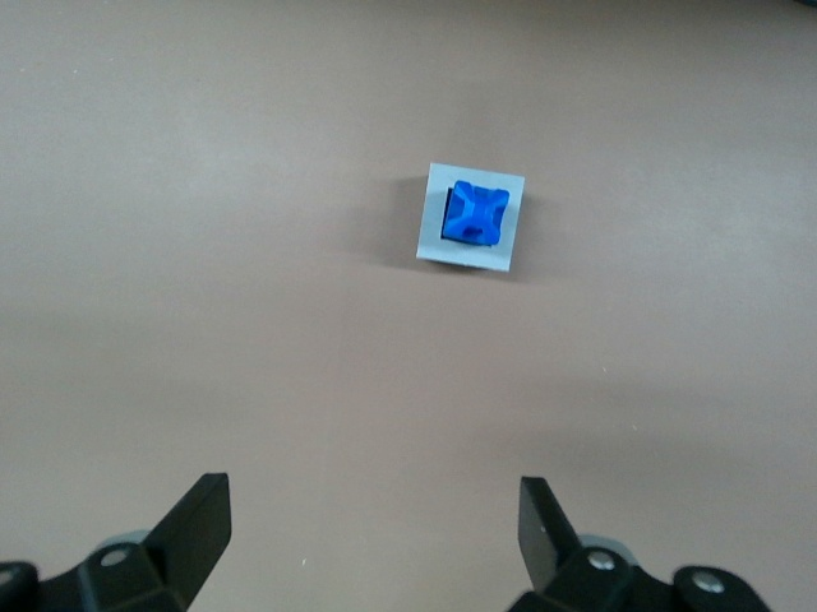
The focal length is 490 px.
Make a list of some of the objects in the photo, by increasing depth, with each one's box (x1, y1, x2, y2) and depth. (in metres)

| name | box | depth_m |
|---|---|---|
| blue plastic block | [442, 181, 509, 246] | 0.458 |
| light blue square box | [416, 163, 525, 272] | 0.478 |

